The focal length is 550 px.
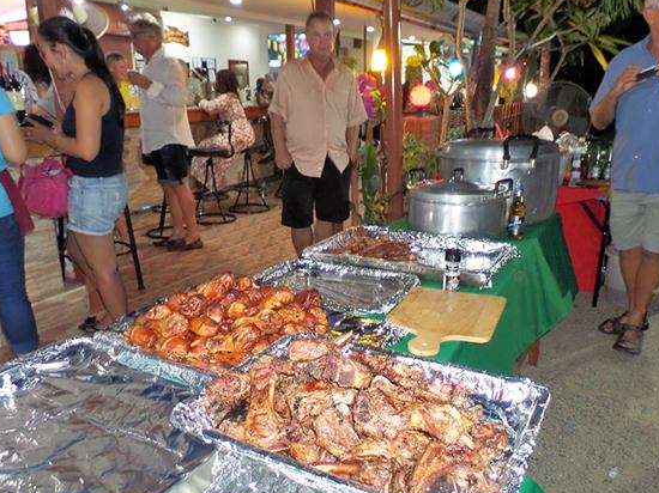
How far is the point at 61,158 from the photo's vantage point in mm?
3729

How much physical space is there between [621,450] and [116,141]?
286 centimetres

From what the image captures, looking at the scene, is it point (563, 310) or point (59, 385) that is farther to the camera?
point (563, 310)

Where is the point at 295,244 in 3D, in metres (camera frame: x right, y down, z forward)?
(-0.25, -0.01, 4.02)

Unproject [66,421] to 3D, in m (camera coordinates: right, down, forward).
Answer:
(-0.59, 0.39, 1.23)

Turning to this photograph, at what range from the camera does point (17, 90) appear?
197 inches

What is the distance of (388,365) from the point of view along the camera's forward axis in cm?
127

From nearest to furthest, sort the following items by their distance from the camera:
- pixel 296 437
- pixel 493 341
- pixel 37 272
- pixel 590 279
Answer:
pixel 296 437 < pixel 493 341 < pixel 37 272 < pixel 590 279

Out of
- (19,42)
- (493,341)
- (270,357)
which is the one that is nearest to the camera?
(270,357)

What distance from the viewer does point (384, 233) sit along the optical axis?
2691mm

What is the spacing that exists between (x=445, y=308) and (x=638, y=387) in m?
2.00

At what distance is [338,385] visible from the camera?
1136mm

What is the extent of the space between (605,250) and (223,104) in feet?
15.5

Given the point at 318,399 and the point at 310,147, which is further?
the point at 310,147

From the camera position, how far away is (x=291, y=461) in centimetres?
93

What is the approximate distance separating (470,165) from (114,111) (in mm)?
1759

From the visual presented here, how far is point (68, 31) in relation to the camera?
98.9 inches

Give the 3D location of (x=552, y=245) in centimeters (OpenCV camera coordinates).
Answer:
(118, 0, 289)

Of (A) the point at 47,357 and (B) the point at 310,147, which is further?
(B) the point at 310,147

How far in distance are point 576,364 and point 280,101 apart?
8.18 ft

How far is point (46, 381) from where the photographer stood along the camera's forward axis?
140 centimetres

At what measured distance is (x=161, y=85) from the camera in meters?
4.97

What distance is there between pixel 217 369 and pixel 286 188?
2.50 meters
